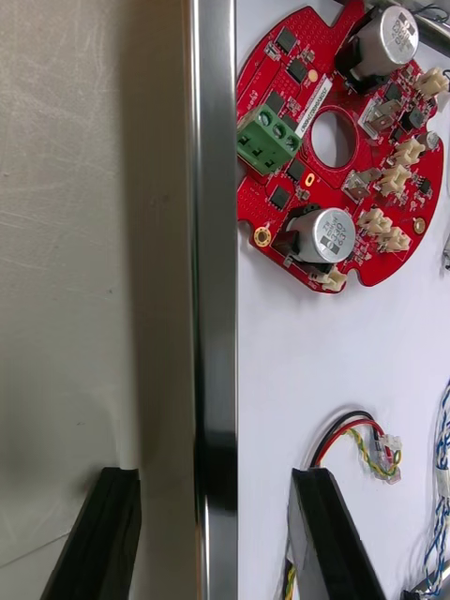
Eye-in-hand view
Question: how much farther is the point at (385,277) compared to the point at (82,41)
Report lengths in cm. No need to be exact. Number only.
Answer: 5

Question: In this picture, how far from the camera is the point at (313,456)? Report lengths in cm. No need to be exact. Number only.
Answer: 15

Question: Give me the range from the camera to the point at (82,352). Report lengths in cm. No need to be exact. Number only.
Answer: 10

Question: Of the point at (278,325) and the point at (214,127), which one is farther from the camera?
Answer: point at (278,325)

Question: How distant is the point at (313,456) from the point at (82,352)? Report lengths in cm. No need to be exact. Number only.
Answer: 11

Question: How far into the scene is the point at (38,541), counting from the camera? Report lengths in cm. No need to be exact. Number only.
Answer: 10

Question: I'd like to know the distance between the point at (278,325) and the point at (38,541). Report lengths in cm. No need to be exact. Number only.
Answer: 9

